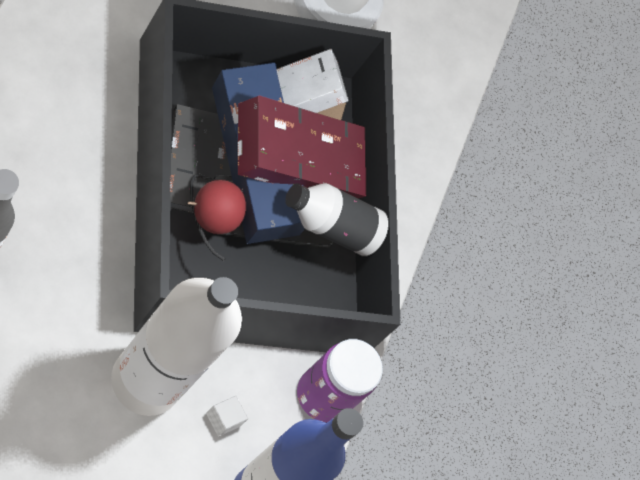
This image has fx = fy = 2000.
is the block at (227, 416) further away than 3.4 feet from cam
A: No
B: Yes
B
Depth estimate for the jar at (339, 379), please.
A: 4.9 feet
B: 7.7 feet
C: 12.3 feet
B
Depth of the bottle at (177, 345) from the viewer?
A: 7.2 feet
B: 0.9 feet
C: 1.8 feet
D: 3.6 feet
A
